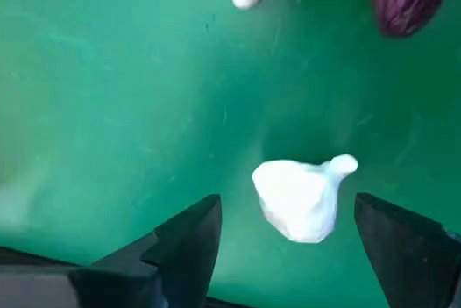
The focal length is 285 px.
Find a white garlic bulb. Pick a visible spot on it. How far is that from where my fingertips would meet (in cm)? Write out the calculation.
Where the fingertips would meet: pixel (286, 209), depth ≈ 11.0 cm
White garlic bulb: pixel (302, 198), depth ≈ 10.1 cm
Forward = object depth - fingertip depth = 10.1 - 11.0 = -0.9 cm
Right of the fingertips ≈ 0.5 cm
Down from the fingertips ≈ -0.6 cm
Total distance = sqrt(forward^2 + right^2 + down^2) = sqrt((-0.9)^2 + 0.5^2 + (-0.6)^2) = 1.2 cm
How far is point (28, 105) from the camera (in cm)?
12.2
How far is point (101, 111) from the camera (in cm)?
11.8
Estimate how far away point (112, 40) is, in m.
0.100
